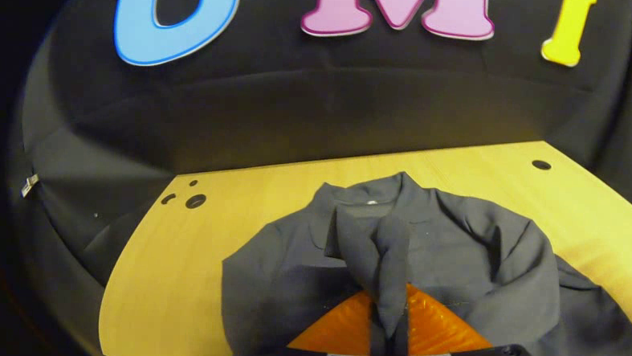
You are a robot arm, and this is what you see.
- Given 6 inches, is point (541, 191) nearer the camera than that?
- nope
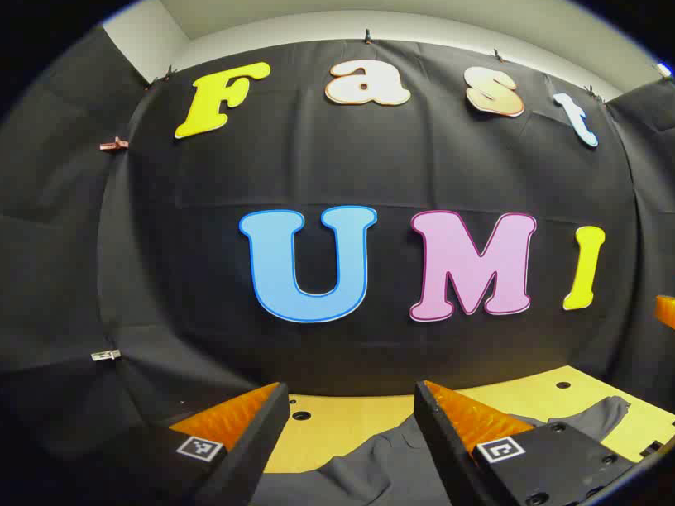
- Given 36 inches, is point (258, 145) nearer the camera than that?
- yep
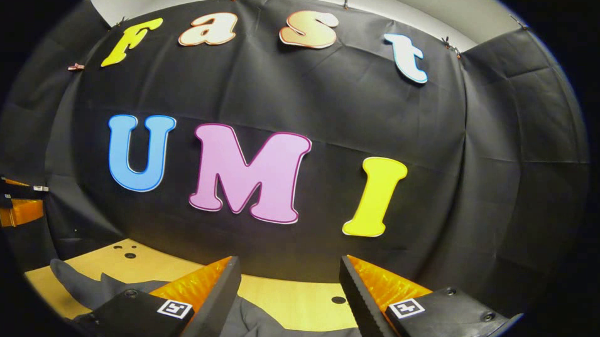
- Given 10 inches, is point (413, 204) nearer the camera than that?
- nope
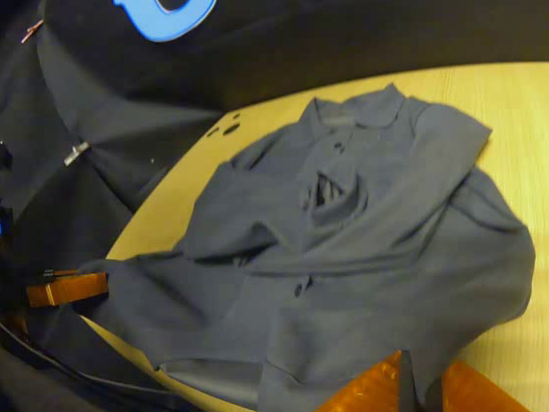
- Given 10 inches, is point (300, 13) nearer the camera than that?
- nope
